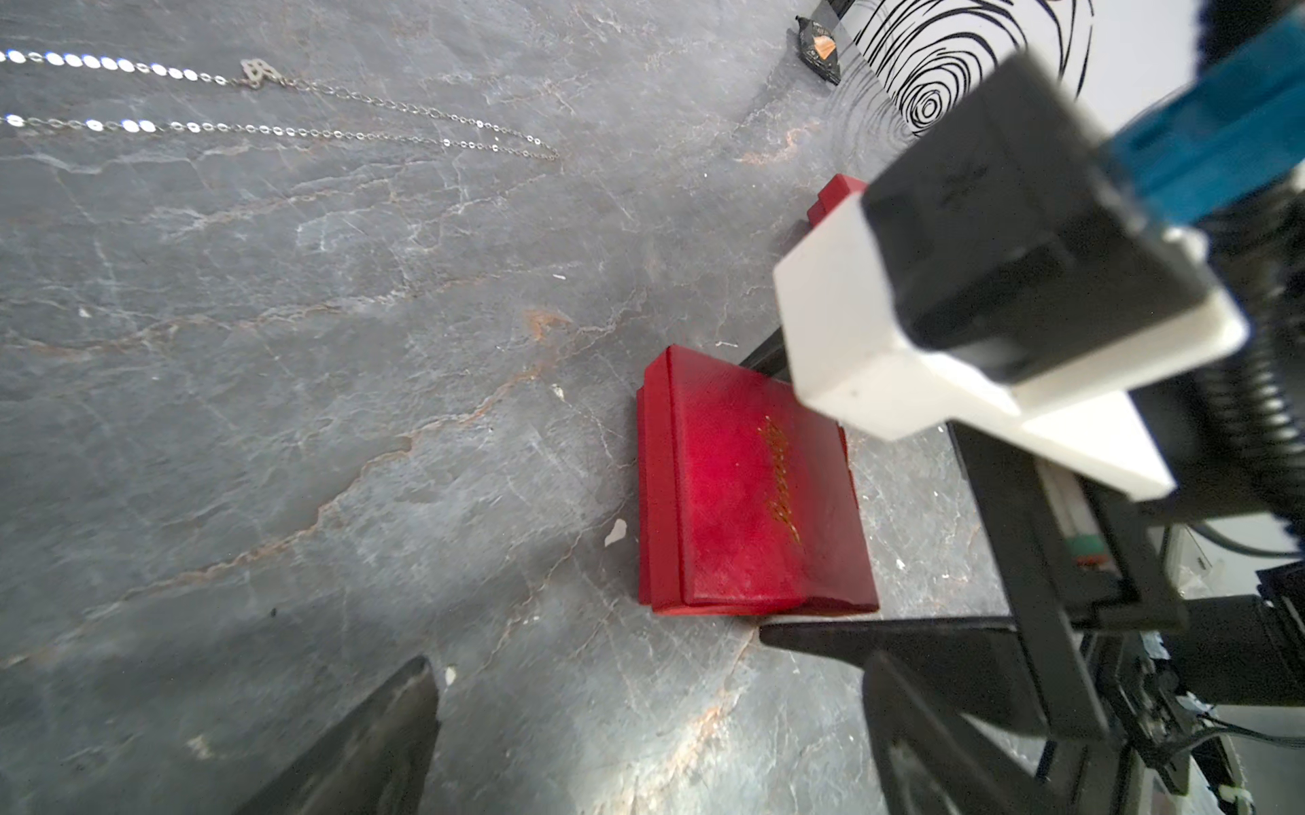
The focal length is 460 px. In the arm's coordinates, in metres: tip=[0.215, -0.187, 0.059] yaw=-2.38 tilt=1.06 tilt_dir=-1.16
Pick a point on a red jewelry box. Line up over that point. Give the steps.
Red jewelry box: pixel (750, 519)
Spot straight below the gripper: (552, 670)
Error right in the image ~ 0.049 m
Error up in the image ~ 0.041 m
Image right, in the arm's axes = (cos(yaw), sin(yaw)) = (cos(-2.38), sin(-2.38)) = (-0.724, -0.690)
Image up, in the arm's axes = (-sin(yaw), cos(yaw)) = (0.690, -0.724)
Move = error right * image right + error up * image up = 0.049 * (-0.724, -0.690) + 0.041 * (0.690, -0.724) = (-0.007, -0.063) m
Goal = tip + move = (0.215, -0.187) + (-0.007, -0.063) = (0.208, -0.250) m
Length of the move = sqrt((-0.007)**2 + (-0.063)**2) = 0.063 m
Lined up before the move (within 0.02 m)? 0.063 >= 0.02, so no
